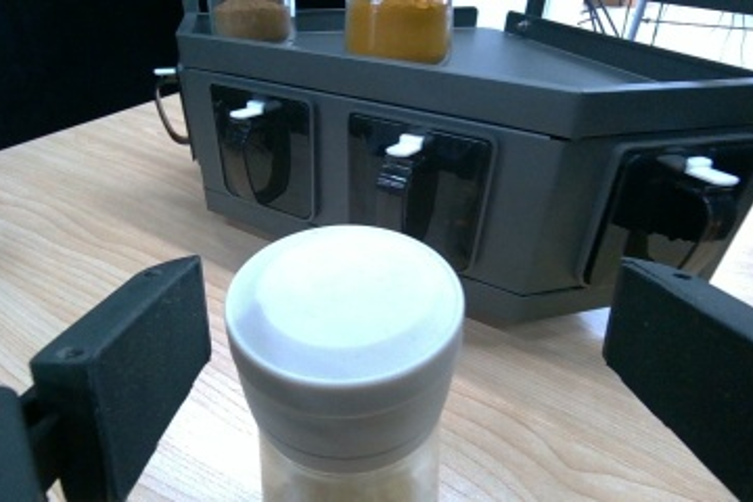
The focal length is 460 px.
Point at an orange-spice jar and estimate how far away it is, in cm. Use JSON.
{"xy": [394, 28], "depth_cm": 25.0}
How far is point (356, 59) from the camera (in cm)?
23.7
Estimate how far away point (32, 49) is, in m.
1.09
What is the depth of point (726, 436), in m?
0.07
